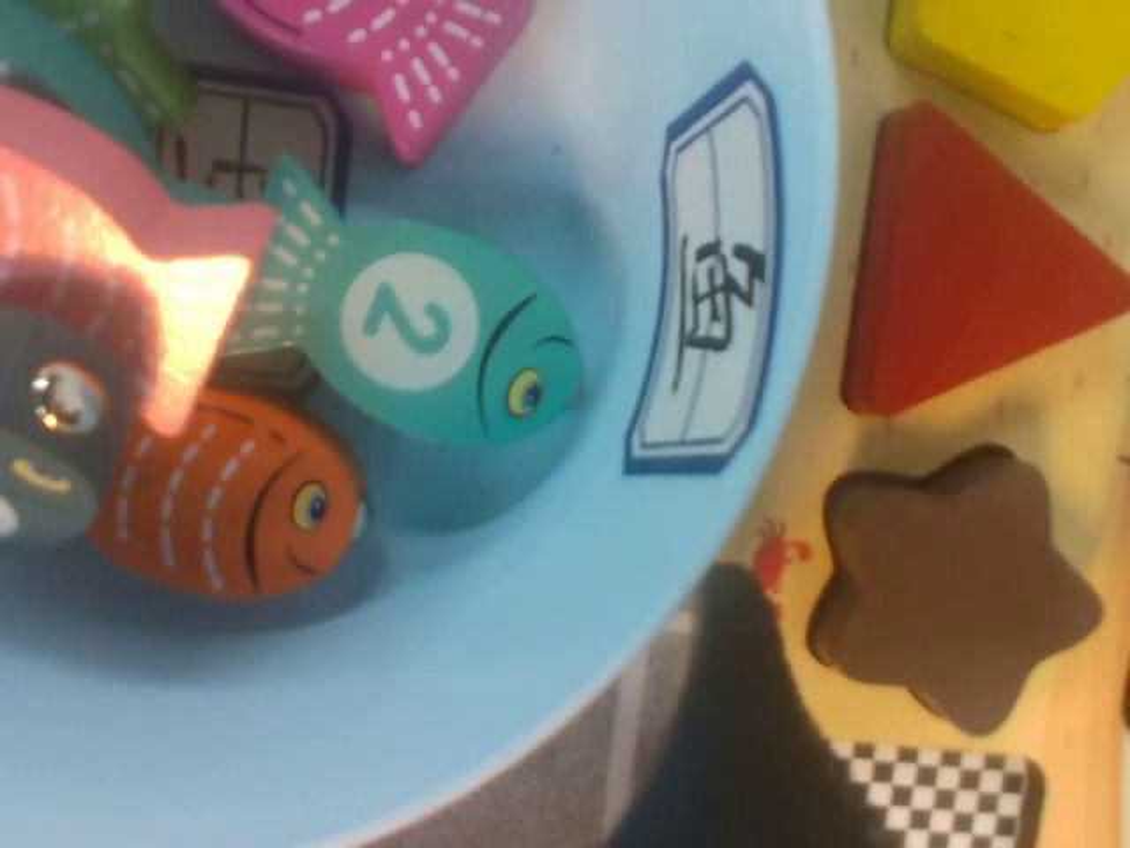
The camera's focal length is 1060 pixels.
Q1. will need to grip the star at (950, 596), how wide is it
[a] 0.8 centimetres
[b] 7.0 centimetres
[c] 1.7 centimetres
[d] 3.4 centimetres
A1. d

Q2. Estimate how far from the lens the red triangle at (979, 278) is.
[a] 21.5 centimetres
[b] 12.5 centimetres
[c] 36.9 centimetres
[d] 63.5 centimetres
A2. b

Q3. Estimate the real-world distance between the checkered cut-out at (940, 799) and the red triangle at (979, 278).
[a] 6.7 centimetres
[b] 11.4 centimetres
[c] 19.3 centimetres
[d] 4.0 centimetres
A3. a

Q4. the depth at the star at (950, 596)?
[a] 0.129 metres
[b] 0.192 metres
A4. a

